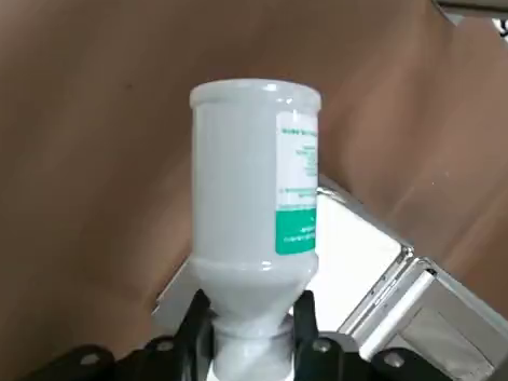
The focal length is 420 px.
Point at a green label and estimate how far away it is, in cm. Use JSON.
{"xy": [296, 223], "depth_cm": 13.1}
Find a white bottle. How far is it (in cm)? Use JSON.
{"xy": [252, 261], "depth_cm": 12.7}
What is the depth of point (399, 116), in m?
0.517
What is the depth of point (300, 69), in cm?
44.2
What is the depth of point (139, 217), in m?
0.441
